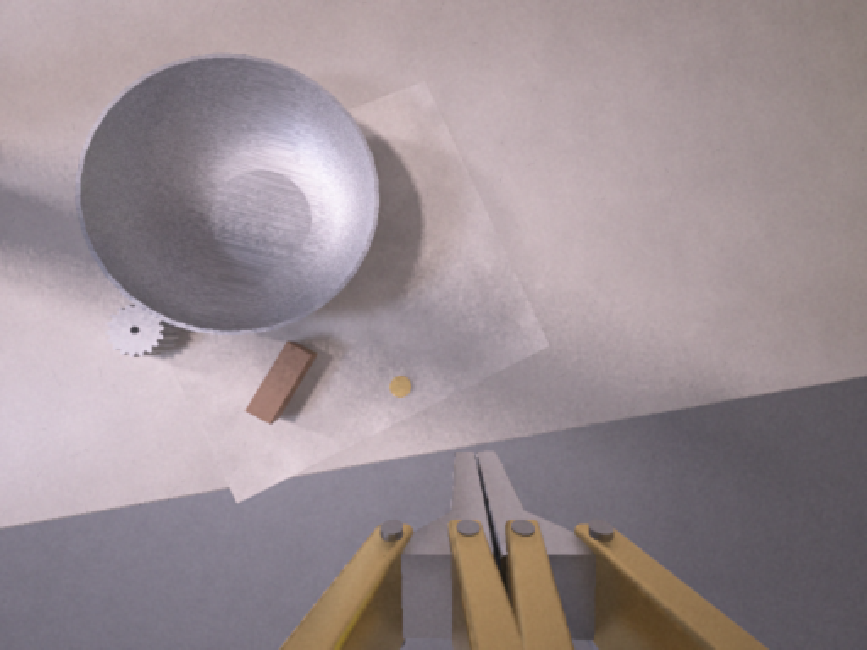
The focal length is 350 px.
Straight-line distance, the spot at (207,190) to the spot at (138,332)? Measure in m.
0.125 meters
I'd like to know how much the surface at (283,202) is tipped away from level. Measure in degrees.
0 degrees
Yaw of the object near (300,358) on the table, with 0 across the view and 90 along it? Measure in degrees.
60 degrees
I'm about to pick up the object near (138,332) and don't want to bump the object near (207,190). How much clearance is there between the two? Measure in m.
0.019 meters
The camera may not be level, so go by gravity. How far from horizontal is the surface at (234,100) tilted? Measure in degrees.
50 degrees
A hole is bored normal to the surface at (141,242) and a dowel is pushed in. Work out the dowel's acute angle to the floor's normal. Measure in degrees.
49 degrees
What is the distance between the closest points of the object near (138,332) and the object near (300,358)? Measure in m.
0.080 meters
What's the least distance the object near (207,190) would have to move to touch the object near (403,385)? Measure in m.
0.088 meters
